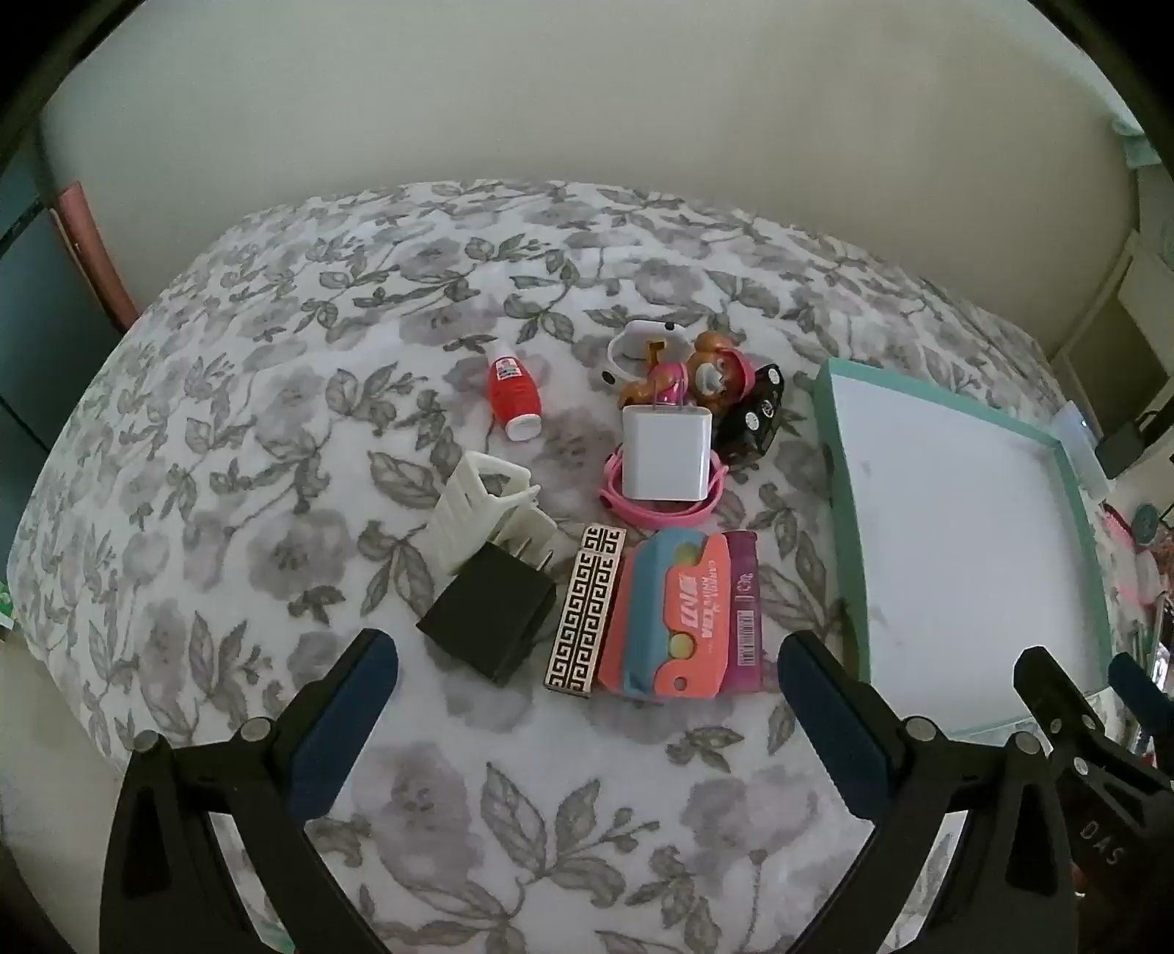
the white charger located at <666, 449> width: 4.0 cm
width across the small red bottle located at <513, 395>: 2.7 cm
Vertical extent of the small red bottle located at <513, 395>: 1.8 cm
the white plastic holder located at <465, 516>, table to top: 5.0 cm
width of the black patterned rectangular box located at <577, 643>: 1.9 cm
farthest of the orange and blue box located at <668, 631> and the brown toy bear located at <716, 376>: The brown toy bear
